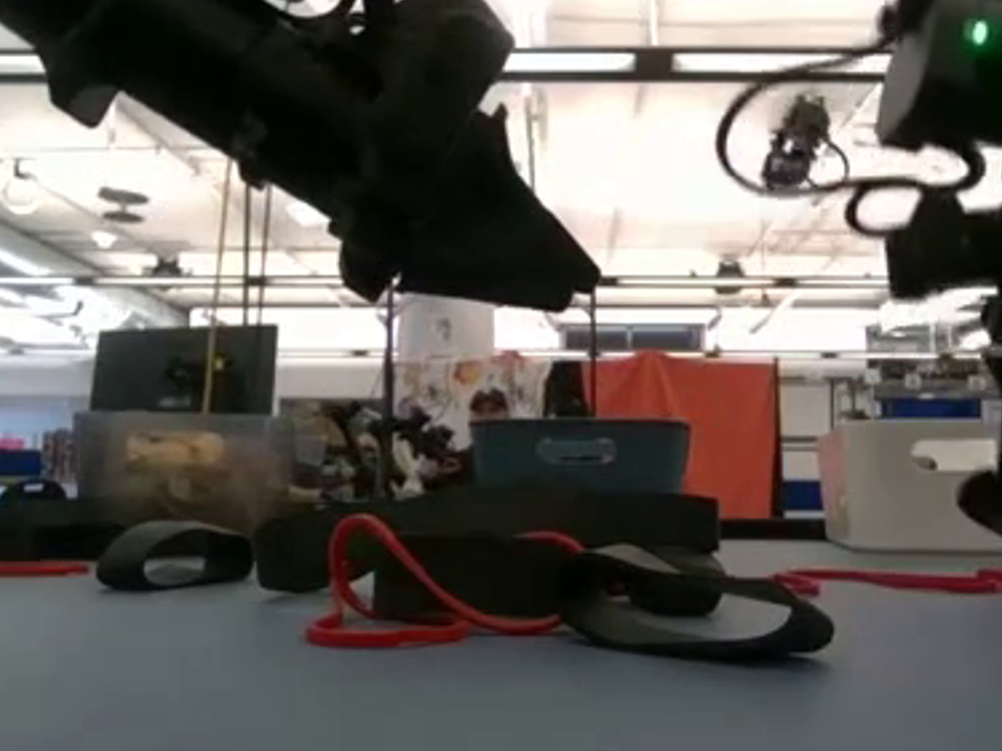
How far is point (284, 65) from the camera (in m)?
0.321
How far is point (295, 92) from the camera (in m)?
0.322
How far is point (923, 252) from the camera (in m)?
0.374
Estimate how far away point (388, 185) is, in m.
0.283
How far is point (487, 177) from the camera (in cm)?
33.3
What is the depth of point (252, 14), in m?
0.324
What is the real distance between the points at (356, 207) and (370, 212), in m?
0.045
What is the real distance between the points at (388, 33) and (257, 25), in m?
0.048
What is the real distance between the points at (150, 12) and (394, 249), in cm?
12.6
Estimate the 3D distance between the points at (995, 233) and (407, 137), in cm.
26.1
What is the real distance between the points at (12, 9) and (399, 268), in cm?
17.3
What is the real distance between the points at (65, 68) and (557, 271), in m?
0.194
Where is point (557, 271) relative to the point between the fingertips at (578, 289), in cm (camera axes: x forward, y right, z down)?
-3.1, -0.9, -0.3
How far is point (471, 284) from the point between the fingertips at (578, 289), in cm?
4.8
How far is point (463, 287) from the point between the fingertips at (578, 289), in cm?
5.1
